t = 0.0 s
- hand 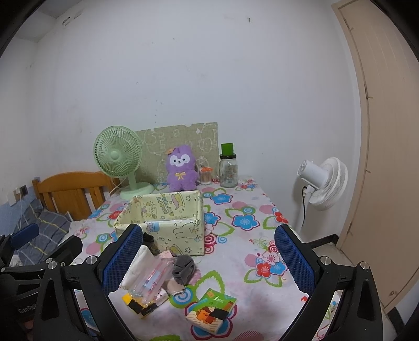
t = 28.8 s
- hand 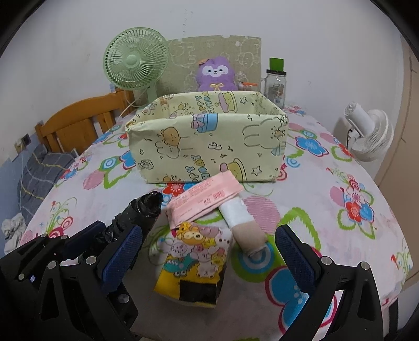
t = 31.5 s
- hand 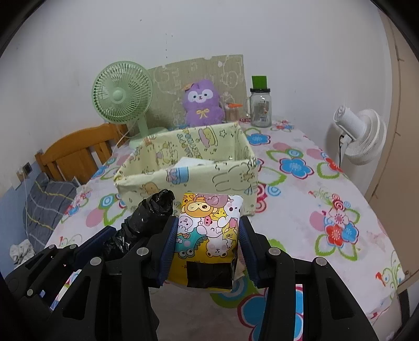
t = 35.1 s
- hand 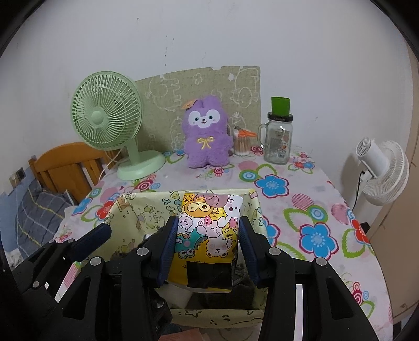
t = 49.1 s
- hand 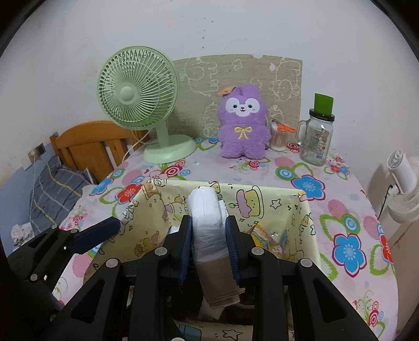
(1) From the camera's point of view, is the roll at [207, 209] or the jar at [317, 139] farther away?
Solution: jar
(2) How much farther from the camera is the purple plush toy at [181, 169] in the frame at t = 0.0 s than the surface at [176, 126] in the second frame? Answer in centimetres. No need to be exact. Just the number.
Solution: 53
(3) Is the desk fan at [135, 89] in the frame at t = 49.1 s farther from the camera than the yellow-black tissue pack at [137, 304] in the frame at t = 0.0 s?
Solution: Yes.
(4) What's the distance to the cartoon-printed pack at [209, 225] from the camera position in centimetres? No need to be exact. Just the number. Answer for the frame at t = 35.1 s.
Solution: 11
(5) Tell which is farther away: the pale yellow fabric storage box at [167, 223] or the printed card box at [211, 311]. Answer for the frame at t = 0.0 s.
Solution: pale yellow fabric storage box
